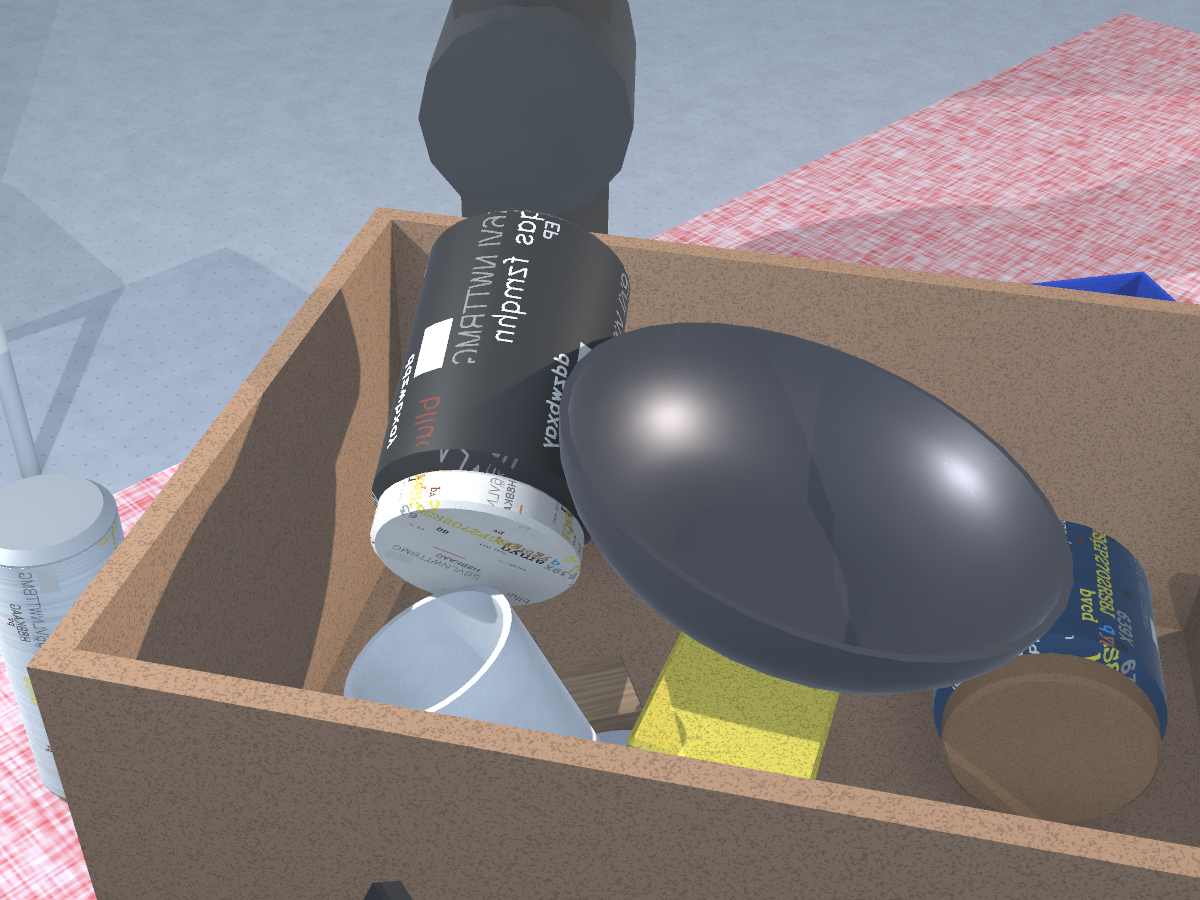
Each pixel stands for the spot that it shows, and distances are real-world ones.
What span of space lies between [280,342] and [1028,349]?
0.310 m

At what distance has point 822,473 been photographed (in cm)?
55.2

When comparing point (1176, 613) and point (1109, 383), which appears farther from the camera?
point (1176, 613)

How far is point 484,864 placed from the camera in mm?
416

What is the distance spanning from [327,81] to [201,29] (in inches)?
19.34

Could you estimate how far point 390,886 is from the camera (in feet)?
1.083

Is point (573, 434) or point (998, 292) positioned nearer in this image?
point (573, 434)

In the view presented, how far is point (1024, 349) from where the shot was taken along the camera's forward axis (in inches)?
23.88

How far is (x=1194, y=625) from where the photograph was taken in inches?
25.84

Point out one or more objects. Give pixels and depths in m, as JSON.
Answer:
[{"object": "bowl", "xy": [808, 509], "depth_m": 0.543}]

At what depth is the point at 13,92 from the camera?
3248mm

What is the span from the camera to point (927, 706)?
63.1 centimetres

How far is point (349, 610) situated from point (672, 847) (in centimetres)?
29.7

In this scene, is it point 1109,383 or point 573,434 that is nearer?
point 573,434

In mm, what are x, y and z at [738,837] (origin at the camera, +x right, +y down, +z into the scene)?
(37, 104, 385)

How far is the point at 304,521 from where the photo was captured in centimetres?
58.3

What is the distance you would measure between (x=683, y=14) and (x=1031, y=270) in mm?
2974

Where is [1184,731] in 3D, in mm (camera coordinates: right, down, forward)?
(255, 123, 622)
